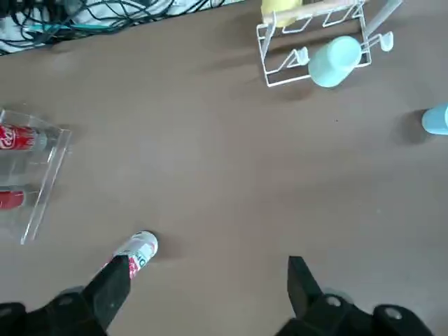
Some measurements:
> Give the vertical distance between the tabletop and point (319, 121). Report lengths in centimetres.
About 0cm.
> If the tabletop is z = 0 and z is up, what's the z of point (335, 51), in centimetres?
About 16cm.
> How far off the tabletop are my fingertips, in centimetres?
About 47cm.
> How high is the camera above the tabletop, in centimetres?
About 62cm.
